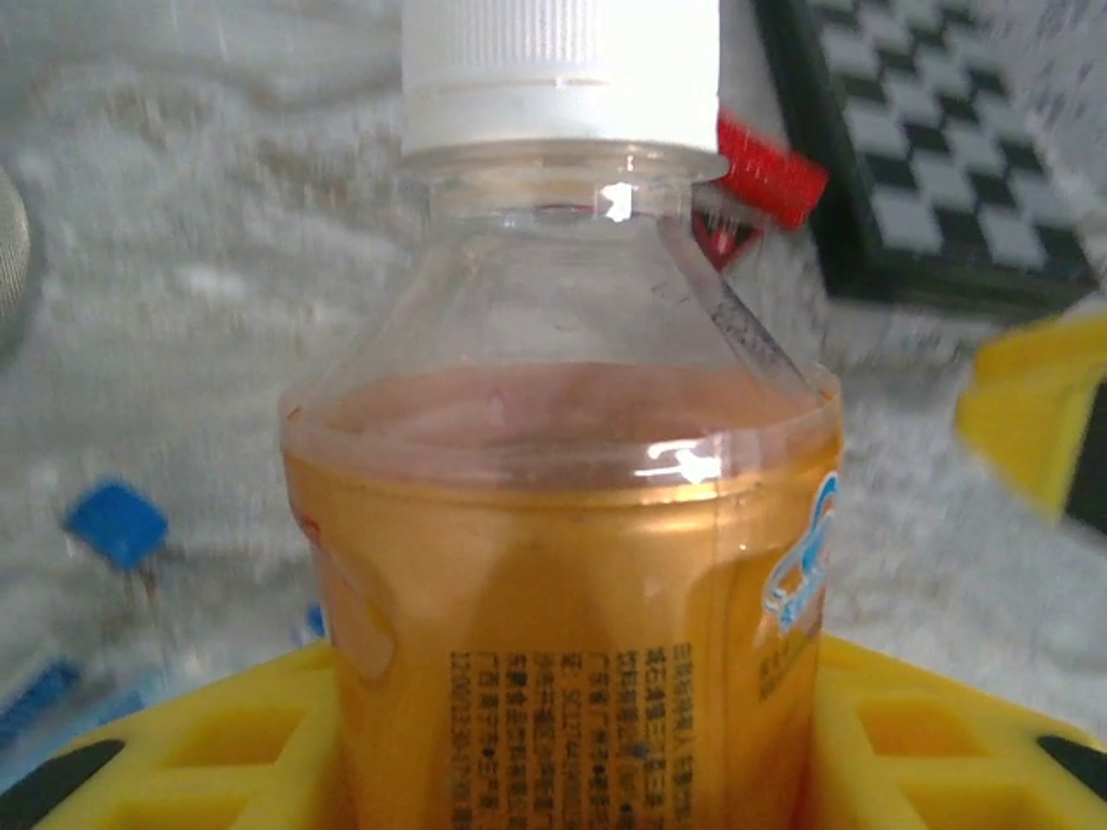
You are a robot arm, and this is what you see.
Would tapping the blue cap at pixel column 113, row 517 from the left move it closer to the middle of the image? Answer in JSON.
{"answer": "yes"}

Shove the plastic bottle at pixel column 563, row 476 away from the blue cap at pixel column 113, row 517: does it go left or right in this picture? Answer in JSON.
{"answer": "right"}

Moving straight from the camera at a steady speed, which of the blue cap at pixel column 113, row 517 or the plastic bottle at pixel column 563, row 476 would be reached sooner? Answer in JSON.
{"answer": "the plastic bottle"}

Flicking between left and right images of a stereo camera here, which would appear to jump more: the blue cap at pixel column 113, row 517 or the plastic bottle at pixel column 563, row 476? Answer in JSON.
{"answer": "the plastic bottle"}

